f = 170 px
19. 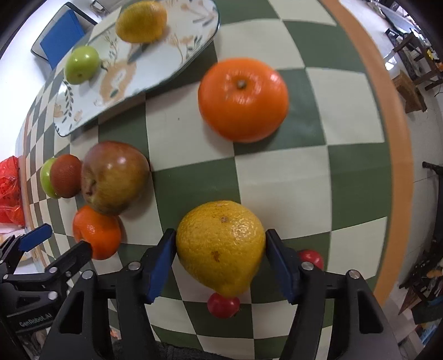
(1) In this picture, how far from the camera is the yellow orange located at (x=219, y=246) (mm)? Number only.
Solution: 87
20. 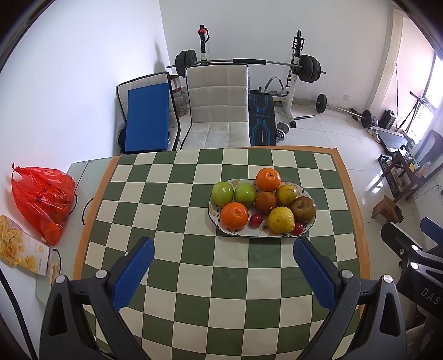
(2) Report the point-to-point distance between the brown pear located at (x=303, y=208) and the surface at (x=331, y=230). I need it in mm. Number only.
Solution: 130
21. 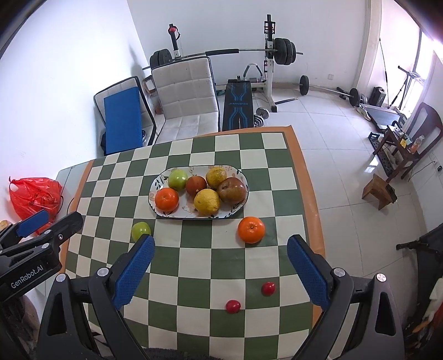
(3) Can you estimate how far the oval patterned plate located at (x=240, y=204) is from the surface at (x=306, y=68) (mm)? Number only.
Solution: 2332
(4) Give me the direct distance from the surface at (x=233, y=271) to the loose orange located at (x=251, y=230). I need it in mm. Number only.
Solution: 107
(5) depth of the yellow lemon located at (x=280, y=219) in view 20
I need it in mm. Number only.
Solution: 344
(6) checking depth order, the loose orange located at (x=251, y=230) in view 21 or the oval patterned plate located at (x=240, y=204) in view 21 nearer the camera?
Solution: loose orange
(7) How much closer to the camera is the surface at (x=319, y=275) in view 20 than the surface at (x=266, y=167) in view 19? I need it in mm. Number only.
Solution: 61
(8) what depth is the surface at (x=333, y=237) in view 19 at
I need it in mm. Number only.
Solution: 125
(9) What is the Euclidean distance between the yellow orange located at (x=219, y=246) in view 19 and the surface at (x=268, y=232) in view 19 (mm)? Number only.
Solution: 39
